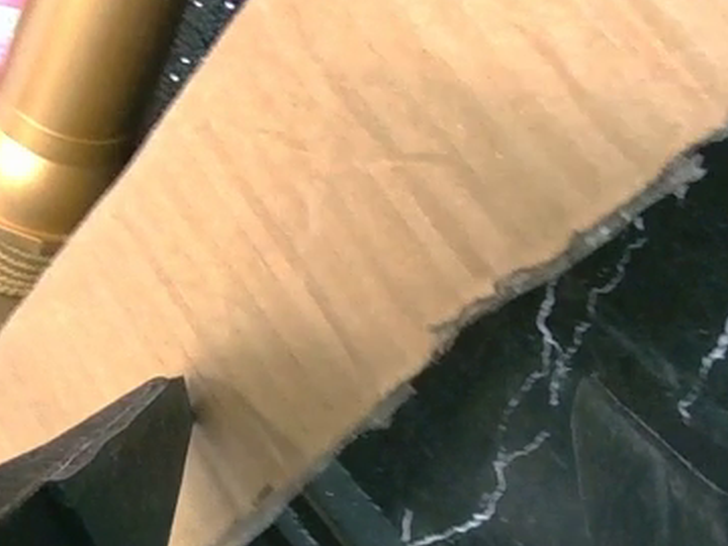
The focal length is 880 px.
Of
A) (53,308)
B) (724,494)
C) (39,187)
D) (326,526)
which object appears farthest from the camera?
(326,526)

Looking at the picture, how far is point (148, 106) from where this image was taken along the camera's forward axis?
8.53 inches

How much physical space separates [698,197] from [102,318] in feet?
0.493

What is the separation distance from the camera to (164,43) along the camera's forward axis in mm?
203

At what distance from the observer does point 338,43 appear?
12.7 centimetres

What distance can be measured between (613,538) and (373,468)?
0.598 ft

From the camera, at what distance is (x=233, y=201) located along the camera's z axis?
0.142 m

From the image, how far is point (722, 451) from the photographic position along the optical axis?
4.03 inches

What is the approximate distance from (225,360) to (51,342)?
0.048 m

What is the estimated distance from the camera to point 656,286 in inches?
9.09

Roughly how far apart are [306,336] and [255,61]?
4.3cm

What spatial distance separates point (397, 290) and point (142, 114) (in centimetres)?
11.5

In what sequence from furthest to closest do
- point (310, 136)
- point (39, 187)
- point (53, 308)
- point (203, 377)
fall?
point (39, 187)
point (53, 308)
point (203, 377)
point (310, 136)

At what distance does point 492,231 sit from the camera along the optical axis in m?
0.117

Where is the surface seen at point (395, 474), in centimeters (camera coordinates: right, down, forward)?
(1.0, 6.6, 28.8)

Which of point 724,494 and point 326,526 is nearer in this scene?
point 724,494

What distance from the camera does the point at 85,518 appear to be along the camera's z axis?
0.316 feet

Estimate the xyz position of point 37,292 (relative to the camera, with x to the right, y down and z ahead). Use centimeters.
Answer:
(-6.5, 0.4, 17.6)

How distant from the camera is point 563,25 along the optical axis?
0.354 ft

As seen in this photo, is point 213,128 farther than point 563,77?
Yes

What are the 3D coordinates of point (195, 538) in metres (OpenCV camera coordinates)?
(-0.030, 0.048, 0.159)

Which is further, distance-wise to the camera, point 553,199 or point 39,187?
point 39,187
